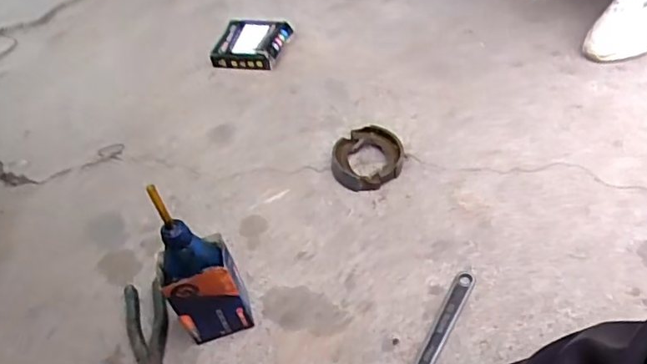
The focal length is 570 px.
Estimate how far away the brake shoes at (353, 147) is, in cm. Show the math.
Edges: (331, 158), (404, 158)
True size ≈ 11.7 cm
Size in the image = 404 − 331 = 73 px
Depth = focal length × true size / size in the image = 570 × 11.7 / 73 = 91.4 cm
